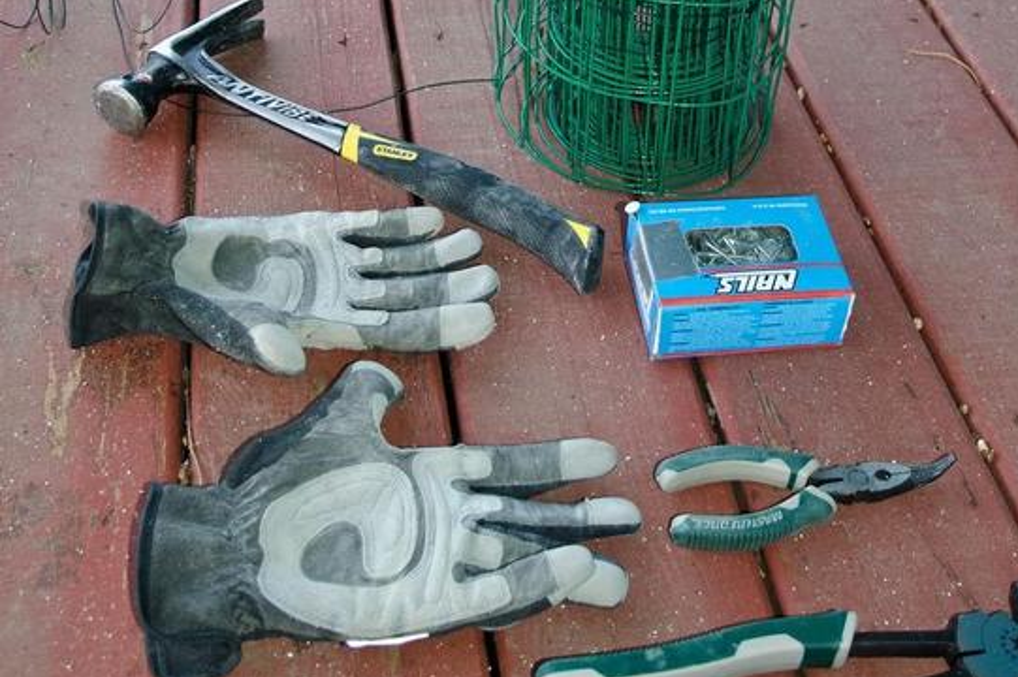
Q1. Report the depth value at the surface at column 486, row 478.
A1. 906 millimetres.

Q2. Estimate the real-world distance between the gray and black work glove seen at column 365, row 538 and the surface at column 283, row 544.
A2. 40 millimetres.

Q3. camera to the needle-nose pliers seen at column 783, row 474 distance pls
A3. 912 millimetres.

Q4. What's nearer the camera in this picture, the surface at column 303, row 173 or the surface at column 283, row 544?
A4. The surface at column 283, row 544.

